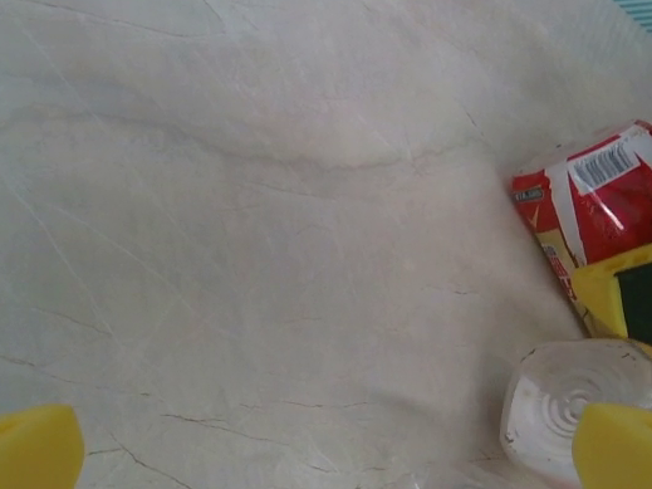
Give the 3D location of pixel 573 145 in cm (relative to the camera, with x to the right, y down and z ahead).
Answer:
(14.1, -5.7, 28.0)

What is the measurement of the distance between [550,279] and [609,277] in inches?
2.33

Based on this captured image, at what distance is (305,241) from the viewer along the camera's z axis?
0.21m

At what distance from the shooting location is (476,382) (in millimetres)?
243

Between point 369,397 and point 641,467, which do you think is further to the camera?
point 369,397

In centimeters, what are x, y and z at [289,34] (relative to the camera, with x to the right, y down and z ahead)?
(-1.8, -10.4, 24.4)

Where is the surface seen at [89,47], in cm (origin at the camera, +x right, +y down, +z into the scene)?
(-9.1, -7.6, 18.7)

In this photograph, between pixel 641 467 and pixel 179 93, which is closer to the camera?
pixel 641 467

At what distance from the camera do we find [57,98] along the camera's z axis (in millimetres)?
175

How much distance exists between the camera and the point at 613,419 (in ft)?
0.27

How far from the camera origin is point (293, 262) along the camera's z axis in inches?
8.17

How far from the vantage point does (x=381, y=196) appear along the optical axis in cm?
24.5

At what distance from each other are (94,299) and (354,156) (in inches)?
5.37

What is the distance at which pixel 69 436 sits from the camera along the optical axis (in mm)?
90

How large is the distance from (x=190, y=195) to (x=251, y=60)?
7.7 cm

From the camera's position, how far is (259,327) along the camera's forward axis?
191mm

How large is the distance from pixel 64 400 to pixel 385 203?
6.31 inches

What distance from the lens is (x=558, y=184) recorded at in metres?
0.27

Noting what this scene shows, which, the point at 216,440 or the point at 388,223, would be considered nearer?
the point at 216,440

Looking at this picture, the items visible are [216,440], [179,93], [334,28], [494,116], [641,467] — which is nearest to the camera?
[641,467]

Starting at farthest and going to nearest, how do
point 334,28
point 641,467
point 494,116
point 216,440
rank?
point 494,116 → point 334,28 → point 216,440 → point 641,467

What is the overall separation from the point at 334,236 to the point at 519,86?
0.21 metres

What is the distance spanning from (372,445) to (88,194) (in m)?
0.15
